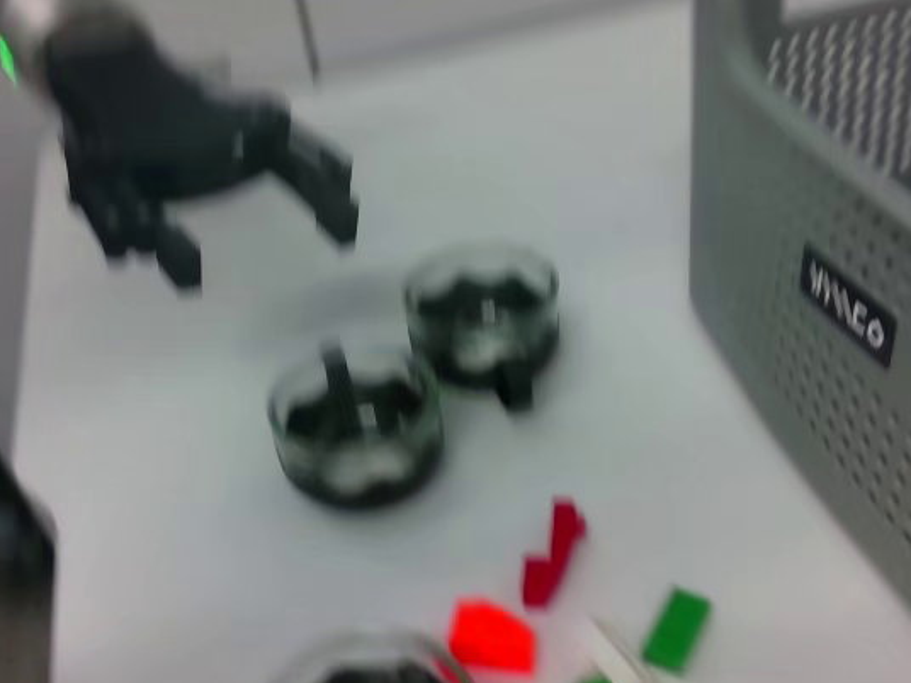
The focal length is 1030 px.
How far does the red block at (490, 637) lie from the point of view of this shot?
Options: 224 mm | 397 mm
397 mm

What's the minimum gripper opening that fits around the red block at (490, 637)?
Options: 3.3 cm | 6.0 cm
3.3 cm

